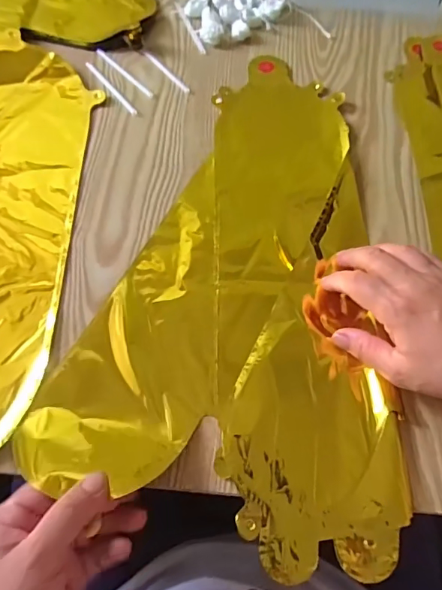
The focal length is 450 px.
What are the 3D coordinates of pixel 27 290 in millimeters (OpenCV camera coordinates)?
(-154, -3, 361)

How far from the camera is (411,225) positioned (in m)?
0.40

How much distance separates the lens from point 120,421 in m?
0.32

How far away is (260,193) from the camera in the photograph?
1.317 feet

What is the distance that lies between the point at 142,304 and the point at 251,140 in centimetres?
18.7

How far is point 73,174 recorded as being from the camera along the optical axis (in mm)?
409

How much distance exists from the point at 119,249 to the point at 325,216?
17.7 cm

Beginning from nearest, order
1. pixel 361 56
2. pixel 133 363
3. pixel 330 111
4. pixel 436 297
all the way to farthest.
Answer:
pixel 436 297
pixel 133 363
pixel 330 111
pixel 361 56

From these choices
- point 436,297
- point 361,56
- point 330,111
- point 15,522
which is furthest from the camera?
point 361,56

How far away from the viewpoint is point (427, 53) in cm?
48.7

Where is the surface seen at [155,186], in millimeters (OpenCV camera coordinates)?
(-58, -97, 406)

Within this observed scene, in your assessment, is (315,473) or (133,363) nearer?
(315,473)

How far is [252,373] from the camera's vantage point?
335 millimetres

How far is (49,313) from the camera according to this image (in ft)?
1.16

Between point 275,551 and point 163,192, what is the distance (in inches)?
11.52

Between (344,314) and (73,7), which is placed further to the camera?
(73,7)

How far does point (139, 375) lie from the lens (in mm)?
337

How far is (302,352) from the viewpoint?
1.111ft

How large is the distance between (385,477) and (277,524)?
0.264ft

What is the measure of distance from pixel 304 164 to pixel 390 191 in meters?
0.08

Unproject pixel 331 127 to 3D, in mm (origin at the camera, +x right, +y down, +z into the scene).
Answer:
(105, -159, 430)

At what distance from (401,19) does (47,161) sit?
0.42 meters

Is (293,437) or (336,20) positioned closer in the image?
(293,437)
